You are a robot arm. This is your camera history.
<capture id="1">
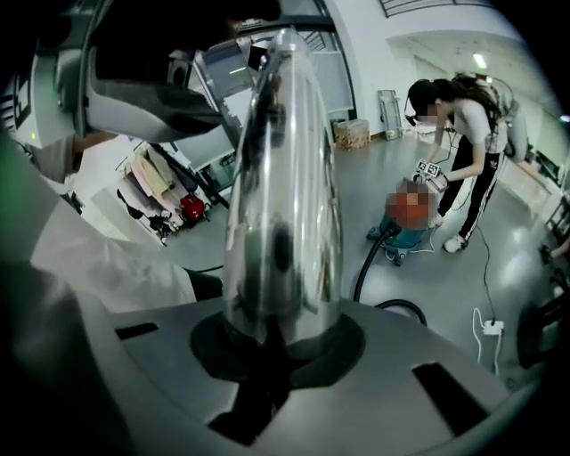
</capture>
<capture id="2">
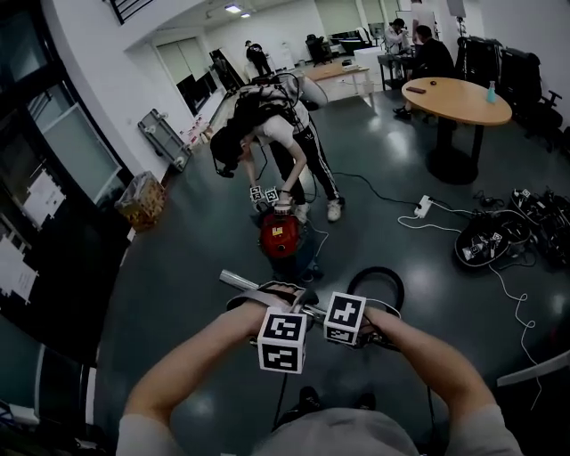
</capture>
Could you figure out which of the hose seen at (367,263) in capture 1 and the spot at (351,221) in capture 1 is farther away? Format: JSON {"result": "spot at (351,221) in capture 1"}
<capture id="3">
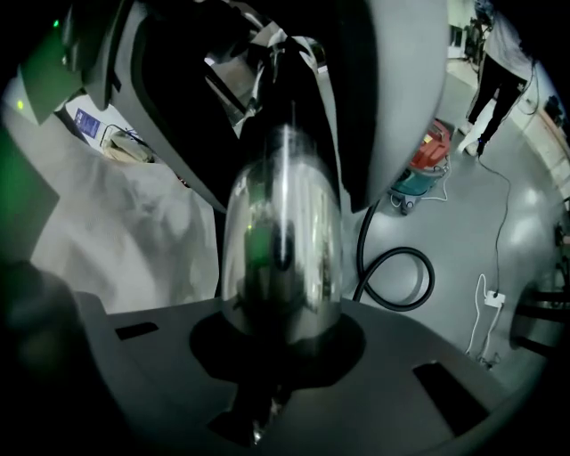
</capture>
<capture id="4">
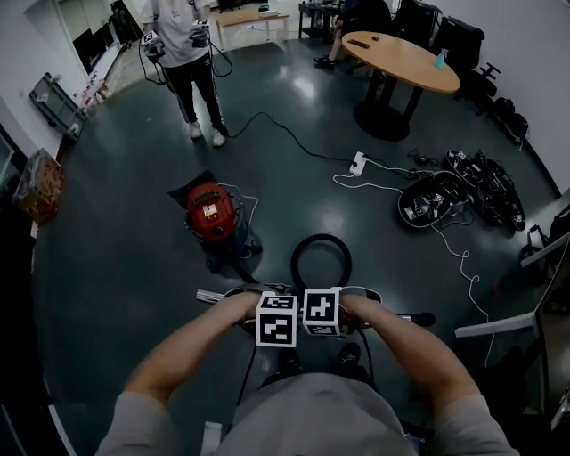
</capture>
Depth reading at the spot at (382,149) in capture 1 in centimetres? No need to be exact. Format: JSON {"result_cm": 204}
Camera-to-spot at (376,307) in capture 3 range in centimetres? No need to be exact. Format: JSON {"result_cm": 61}
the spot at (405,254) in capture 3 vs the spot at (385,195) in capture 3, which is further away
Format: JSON {"result": "spot at (385,195) in capture 3"}
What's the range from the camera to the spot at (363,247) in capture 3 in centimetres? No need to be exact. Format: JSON {"result_cm": 74}
